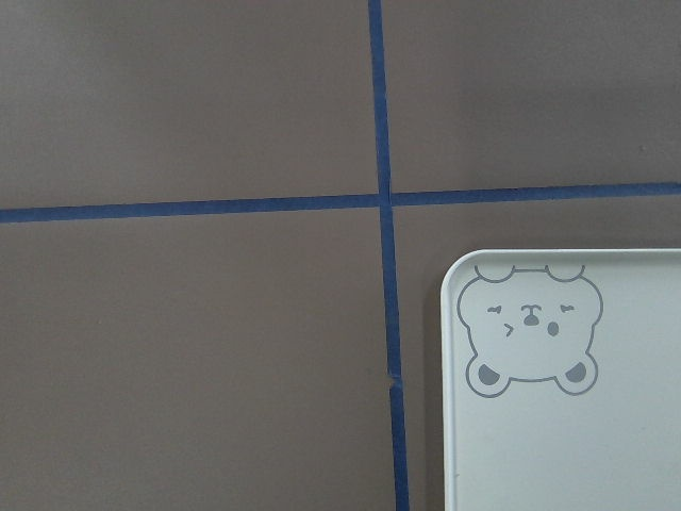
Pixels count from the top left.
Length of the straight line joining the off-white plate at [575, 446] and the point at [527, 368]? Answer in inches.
2.7 inches
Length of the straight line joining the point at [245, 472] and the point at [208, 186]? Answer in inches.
8.4 inches
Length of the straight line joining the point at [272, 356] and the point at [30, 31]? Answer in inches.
12.0 inches
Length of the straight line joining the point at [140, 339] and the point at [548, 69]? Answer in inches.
14.7 inches
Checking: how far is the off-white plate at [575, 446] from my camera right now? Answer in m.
0.374 metres
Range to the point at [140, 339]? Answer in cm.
36.3 centimetres
